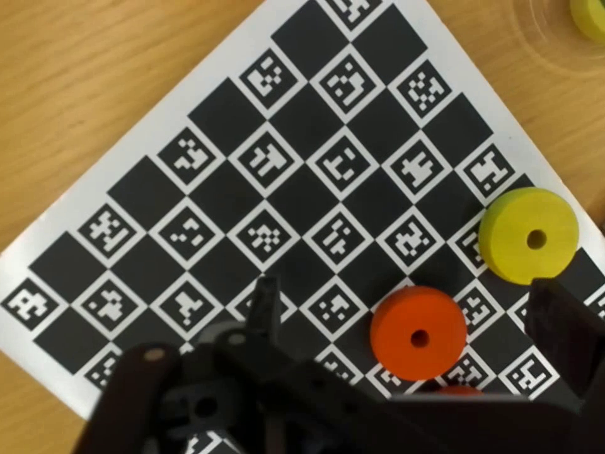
Point (x=176, y=261) is at a depth of 174 millimetres.
The direct distance between the orange block at (x=418, y=333) and point (x=94, y=430) works out to 126 millimetres.
Seen from the camera, the yellow block at (x=529, y=234) lies at a depth of 175 millimetres.
In camera coordinates, the orange block at (x=418, y=333) has a depth of 180 millimetres.
From the viewpoint of this photo, the checkered board at (x=228, y=188) is 170 millimetres away.
Depth-wise, of point (x=94, y=430) and point (x=419, y=381), the nearer is point (x=94, y=430).
Point (x=443, y=265) is at a depth of 180 millimetres.
